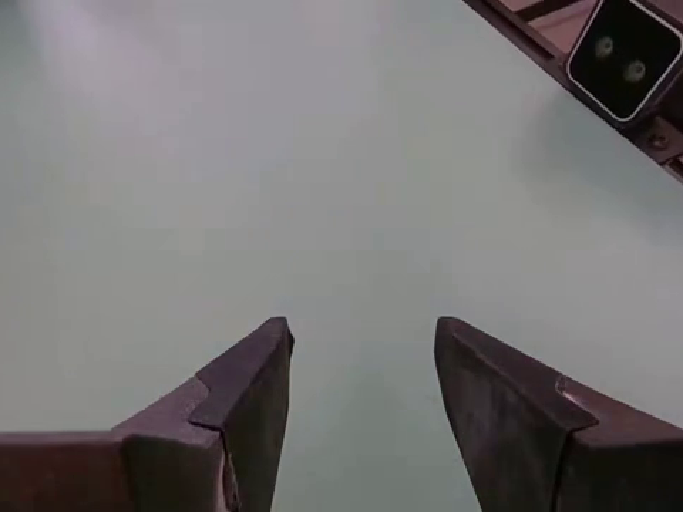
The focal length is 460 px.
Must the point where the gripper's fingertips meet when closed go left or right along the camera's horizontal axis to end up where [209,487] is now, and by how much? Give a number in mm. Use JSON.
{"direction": "left", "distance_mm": 21}

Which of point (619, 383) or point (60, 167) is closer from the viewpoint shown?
point (619, 383)

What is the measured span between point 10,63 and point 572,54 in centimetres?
30.8

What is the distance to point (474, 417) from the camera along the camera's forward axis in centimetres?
8.6

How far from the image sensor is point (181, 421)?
60 mm

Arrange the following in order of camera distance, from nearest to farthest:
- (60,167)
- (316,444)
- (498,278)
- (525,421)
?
(525,421), (316,444), (498,278), (60,167)

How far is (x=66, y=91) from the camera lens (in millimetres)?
249

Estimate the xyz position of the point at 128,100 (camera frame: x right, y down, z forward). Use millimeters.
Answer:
(-115, -84, 243)

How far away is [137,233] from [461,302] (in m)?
0.141

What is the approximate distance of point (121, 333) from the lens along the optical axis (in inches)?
6.91

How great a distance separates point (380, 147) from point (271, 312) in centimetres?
9.7

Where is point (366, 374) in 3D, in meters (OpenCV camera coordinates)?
(0.009, 0.043, 0.166)

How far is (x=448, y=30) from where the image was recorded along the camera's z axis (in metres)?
0.264

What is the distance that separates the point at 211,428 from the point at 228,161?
179 mm

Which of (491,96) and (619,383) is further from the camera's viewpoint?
(491,96)

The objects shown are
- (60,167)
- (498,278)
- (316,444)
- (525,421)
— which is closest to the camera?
(525,421)

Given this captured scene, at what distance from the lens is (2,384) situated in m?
0.166

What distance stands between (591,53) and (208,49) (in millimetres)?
198

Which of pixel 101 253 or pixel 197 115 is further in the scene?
pixel 197 115

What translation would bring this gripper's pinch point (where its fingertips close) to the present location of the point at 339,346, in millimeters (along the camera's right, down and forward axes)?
(-6, 14, 62)

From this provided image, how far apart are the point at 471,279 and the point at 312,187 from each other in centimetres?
8.1

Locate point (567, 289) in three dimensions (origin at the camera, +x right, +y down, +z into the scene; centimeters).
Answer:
(8.7, 1.3, 18.1)

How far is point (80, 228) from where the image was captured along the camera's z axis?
202mm

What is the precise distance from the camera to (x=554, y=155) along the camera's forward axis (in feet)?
0.705

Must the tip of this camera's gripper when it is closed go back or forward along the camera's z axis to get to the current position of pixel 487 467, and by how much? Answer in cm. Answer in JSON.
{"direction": "back", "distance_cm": 2.8}

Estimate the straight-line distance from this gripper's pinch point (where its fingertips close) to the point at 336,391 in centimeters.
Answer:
6.0

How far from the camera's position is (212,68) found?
25.4 centimetres
